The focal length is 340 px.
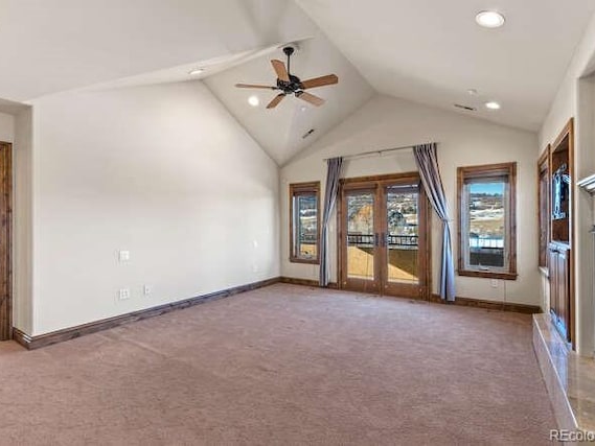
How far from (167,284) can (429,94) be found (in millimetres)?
4751

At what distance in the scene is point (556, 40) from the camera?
104 inches

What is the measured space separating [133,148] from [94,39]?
5.74 feet

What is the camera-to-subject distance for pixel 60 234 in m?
3.88

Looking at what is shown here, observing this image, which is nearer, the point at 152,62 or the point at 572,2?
the point at 572,2

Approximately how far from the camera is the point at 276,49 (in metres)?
4.40

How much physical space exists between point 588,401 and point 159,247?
480 centimetres

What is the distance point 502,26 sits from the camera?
2.66 metres

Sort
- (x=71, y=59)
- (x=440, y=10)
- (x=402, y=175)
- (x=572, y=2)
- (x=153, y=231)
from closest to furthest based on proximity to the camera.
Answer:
(x=572, y=2)
(x=440, y=10)
(x=71, y=59)
(x=153, y=231)
(x=402, y=175)

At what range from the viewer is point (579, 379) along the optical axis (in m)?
2.31

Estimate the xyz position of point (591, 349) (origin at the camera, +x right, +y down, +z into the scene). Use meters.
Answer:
(2.25, 0.97, 2.65)

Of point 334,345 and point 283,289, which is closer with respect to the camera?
point 334,345

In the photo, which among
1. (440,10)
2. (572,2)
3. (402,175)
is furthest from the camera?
(402,175)

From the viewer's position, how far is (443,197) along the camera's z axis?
5.59 m

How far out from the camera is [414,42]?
342 centimetres

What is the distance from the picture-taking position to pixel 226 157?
6.15 m

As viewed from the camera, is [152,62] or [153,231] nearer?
[152,62]

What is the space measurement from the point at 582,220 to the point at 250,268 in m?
5.18

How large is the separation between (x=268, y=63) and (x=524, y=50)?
3.06 metres

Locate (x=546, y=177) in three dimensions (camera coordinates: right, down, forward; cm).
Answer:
(331, -61, 460)

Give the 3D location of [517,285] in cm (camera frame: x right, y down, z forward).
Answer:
(323, 92, 508)

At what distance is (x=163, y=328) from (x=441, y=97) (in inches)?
194

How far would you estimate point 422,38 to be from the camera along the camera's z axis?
10.7ft
